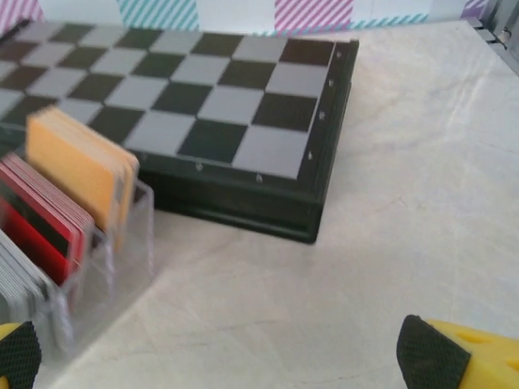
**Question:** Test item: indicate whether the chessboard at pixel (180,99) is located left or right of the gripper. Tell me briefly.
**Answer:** The lateral correction needed for the chessboard at pixel (180,99) is to the left.

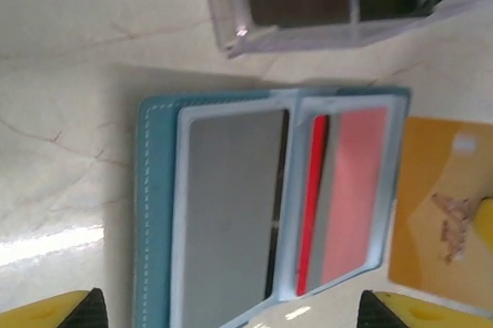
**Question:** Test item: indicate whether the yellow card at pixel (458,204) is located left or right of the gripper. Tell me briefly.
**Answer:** The lateral correction needed for the yellow card at pixel (458,204) is to the right.

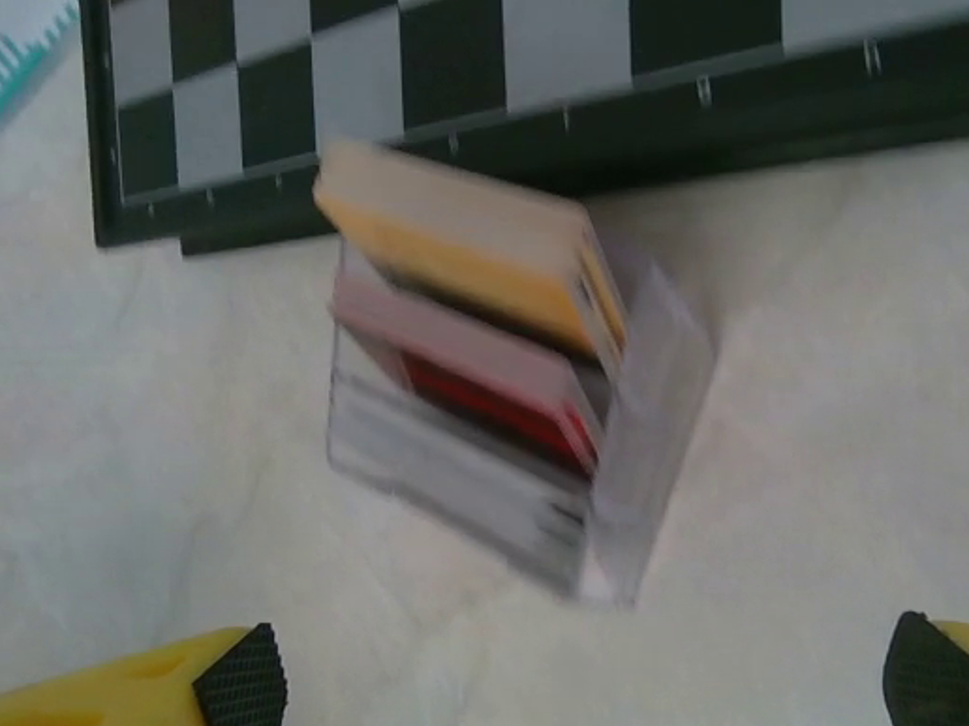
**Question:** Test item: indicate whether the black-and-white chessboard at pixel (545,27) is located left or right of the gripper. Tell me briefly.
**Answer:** The lateral correction needed for the black-and-white chessboard at pixel (545,27) is to the left.

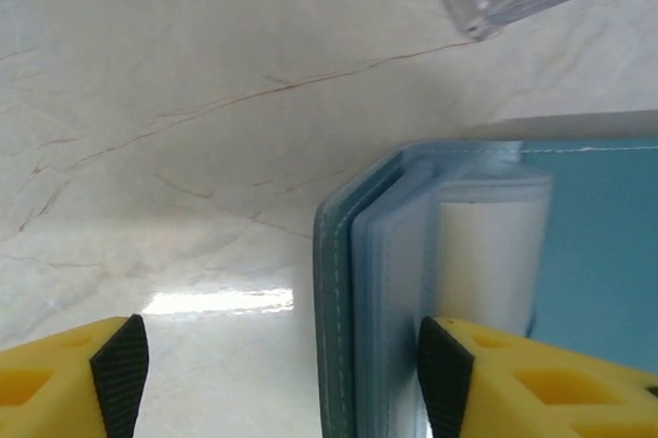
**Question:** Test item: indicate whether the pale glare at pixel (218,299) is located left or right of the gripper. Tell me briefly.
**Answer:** The lateral correction needed for the pale glare at pixel (218,299) is to the left.

